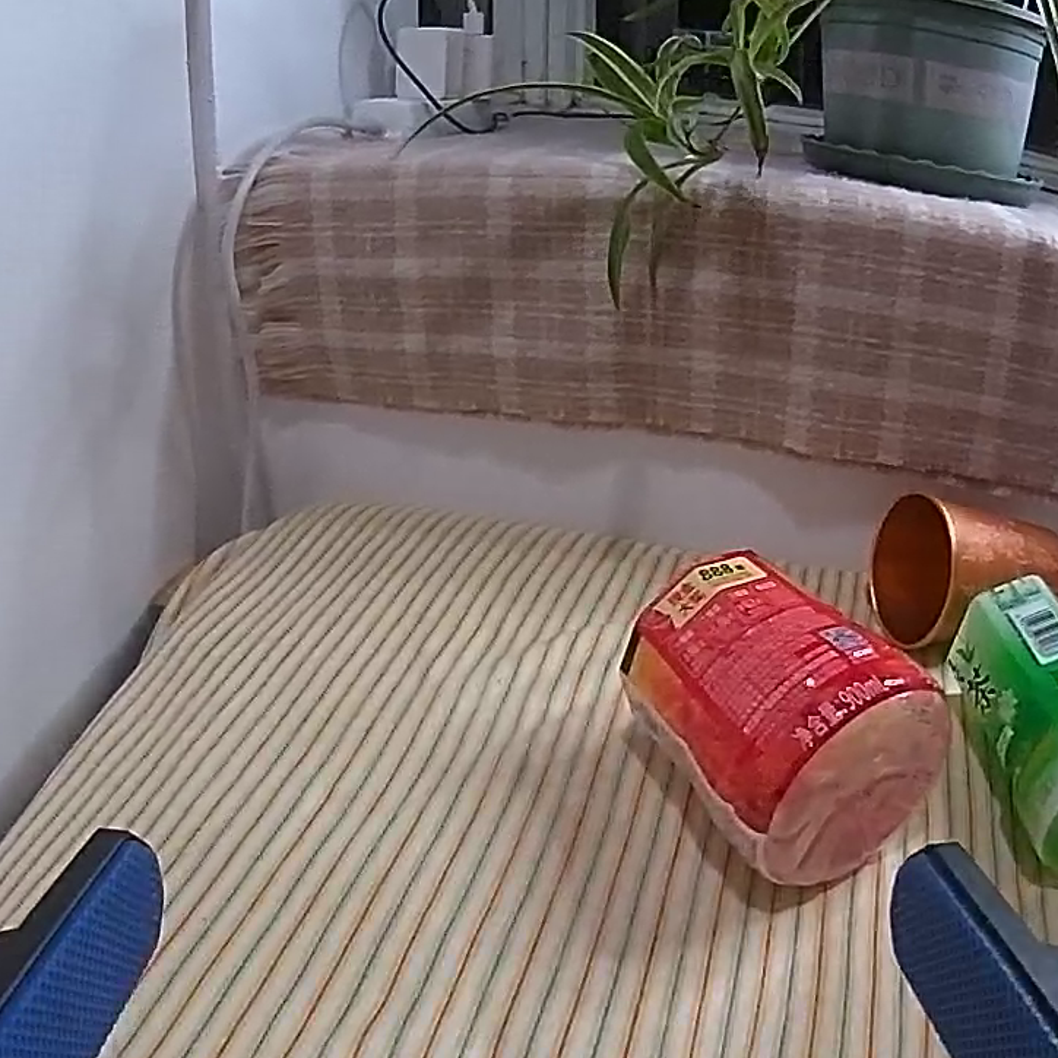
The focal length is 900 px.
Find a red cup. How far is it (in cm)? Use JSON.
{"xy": [784, 729], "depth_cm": 25.7}
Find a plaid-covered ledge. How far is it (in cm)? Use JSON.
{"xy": [805, 326], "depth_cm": 40.2}
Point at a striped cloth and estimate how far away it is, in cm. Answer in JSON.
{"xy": [458, 982], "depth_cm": 25.9}
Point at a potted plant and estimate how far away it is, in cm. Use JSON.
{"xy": [930, 65], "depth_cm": 39.5}
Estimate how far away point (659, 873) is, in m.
0.299
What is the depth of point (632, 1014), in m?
0.248
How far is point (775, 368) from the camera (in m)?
0.418
